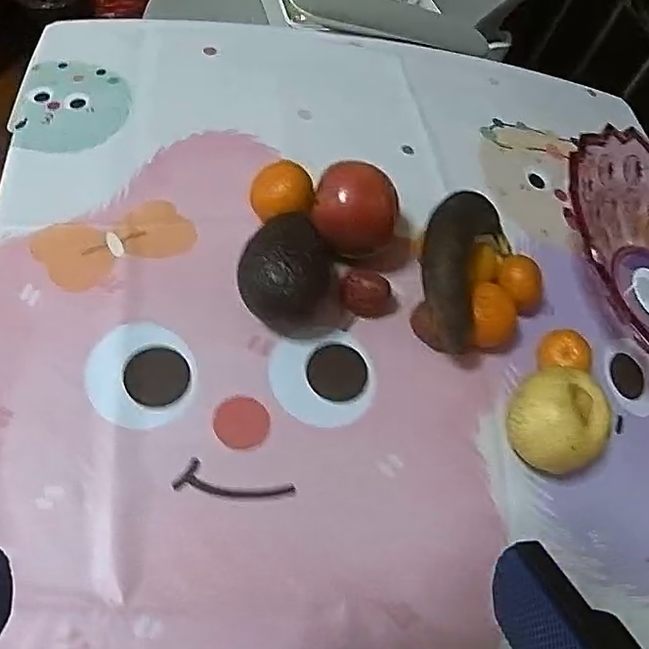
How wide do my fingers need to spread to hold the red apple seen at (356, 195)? 5.5 centimeters.
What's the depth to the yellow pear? 32.2 centimeters.
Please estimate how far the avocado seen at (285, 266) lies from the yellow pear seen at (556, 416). 18.4 centimeters.
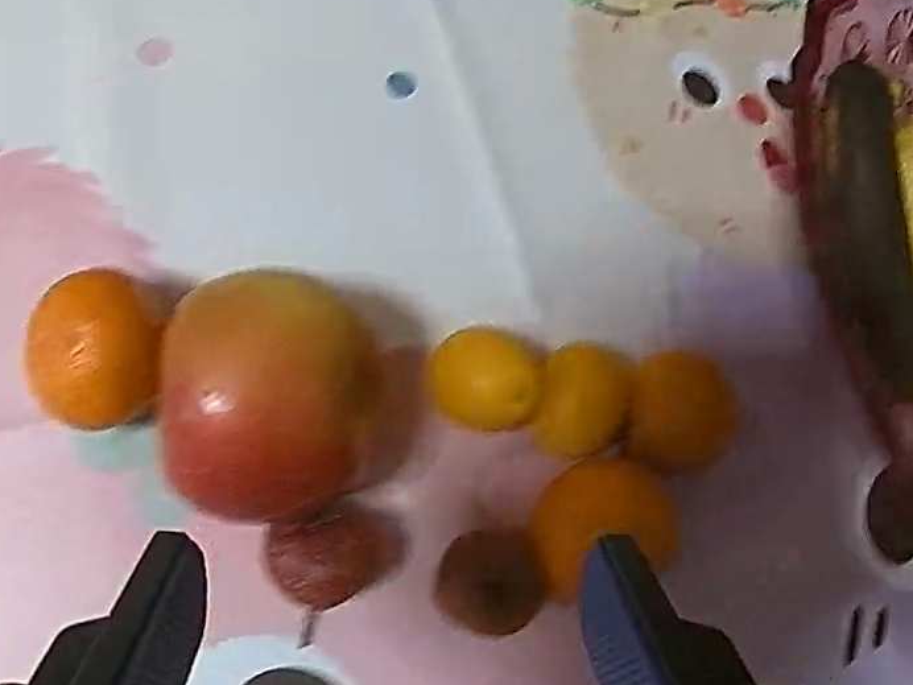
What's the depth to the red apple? 19.1 centimeters.
